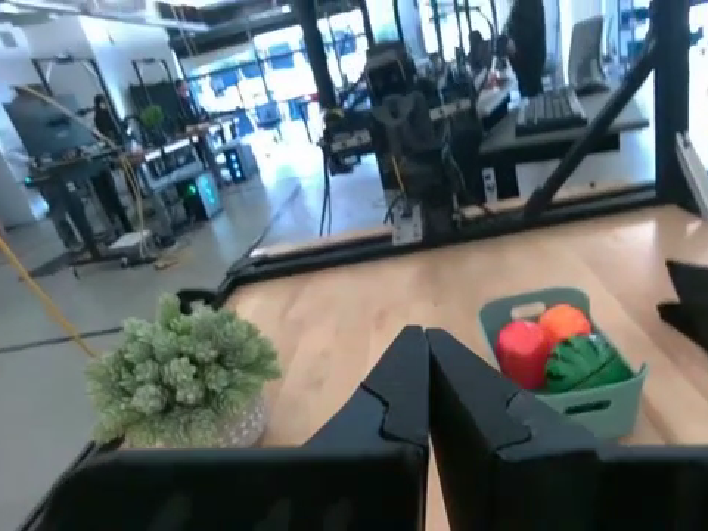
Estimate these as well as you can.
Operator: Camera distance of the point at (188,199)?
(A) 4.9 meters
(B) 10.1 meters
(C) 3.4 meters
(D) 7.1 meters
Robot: A
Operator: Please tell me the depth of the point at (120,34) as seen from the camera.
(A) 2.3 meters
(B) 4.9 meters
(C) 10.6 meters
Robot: B
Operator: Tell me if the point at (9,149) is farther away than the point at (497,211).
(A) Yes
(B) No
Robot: A
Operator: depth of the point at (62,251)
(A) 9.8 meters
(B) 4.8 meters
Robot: B
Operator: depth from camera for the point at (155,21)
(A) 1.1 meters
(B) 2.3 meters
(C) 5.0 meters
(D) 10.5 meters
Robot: C
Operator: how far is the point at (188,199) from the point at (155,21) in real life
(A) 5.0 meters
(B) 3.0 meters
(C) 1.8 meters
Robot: C
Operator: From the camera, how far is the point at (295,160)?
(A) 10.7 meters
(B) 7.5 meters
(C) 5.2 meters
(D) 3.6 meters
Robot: C
